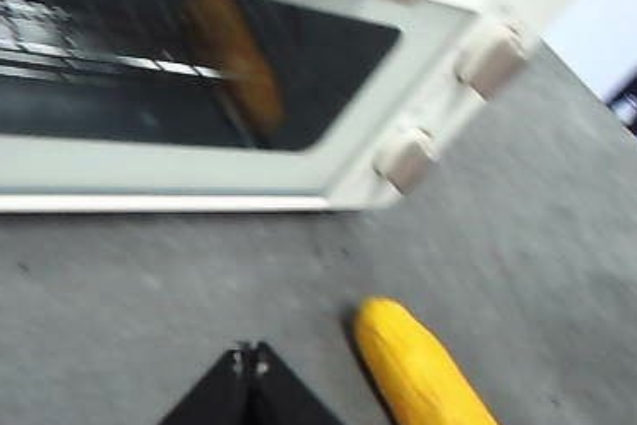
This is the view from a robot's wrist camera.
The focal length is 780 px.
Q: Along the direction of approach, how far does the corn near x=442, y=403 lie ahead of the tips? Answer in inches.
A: roughly 8.5 in
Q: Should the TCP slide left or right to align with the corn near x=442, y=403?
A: right
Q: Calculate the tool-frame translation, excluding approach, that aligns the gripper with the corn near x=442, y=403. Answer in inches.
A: right 3.6 in / down 5.8 in
